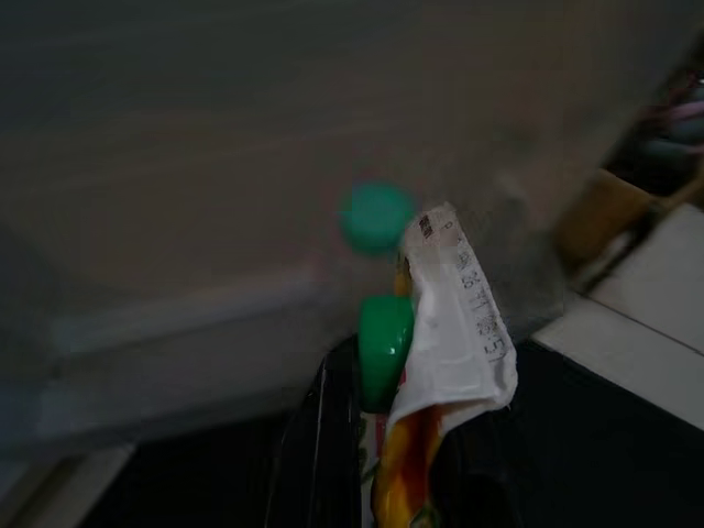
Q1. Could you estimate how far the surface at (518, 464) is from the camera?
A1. 6.5 centimetres.

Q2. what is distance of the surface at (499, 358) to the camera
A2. 7.0 centimetres.

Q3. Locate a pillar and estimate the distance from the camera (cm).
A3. I can't find the pillar in this picture.

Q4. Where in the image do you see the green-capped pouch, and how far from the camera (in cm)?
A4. (440, 363), 7.2 centimetres

